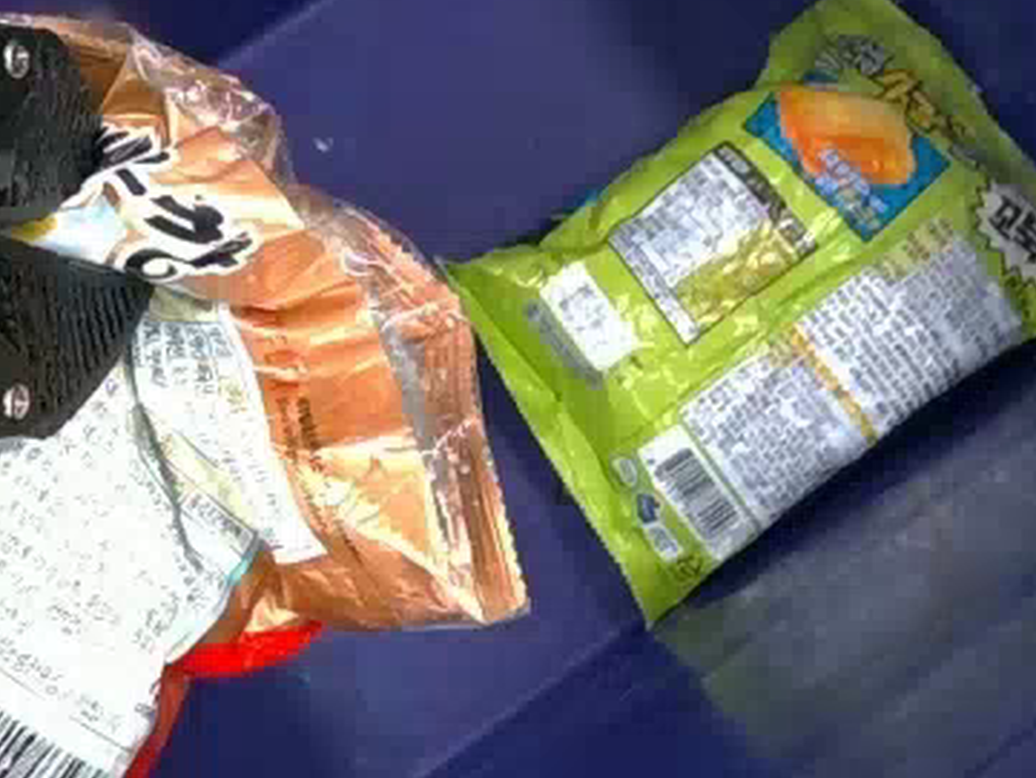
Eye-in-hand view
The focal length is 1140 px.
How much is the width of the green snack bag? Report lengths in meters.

About 0.084 metres, judging by the image.

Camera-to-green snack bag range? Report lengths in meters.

The green snack bag sits about 0.259 metres away.

